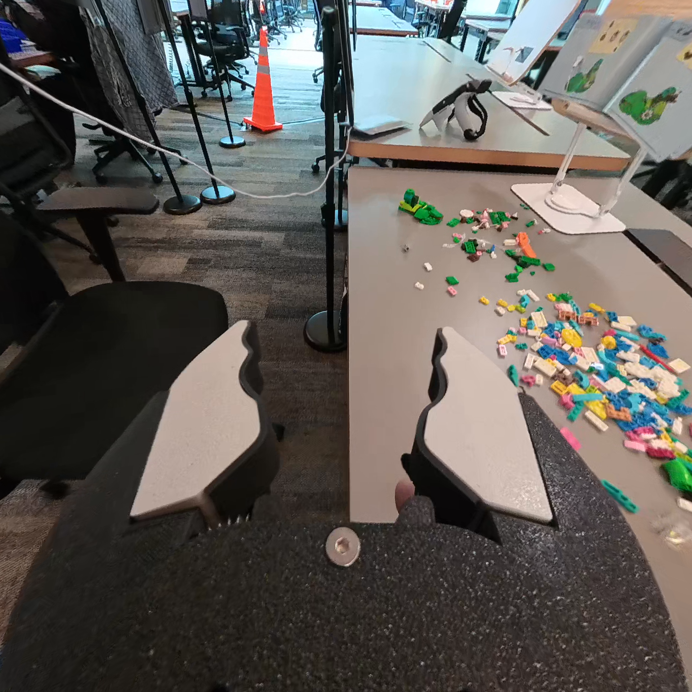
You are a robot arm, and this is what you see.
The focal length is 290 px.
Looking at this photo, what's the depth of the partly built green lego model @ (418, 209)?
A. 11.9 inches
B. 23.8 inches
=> B.
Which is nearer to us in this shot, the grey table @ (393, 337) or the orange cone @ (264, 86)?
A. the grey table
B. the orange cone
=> A.
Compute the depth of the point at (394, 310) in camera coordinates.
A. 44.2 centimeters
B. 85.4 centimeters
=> A.
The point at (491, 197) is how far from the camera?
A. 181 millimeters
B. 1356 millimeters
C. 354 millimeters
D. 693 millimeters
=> D.
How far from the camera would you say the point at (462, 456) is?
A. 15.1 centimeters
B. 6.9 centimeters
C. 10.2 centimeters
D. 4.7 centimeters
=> B.
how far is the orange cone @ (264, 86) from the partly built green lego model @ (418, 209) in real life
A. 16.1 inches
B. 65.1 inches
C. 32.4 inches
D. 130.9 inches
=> D.
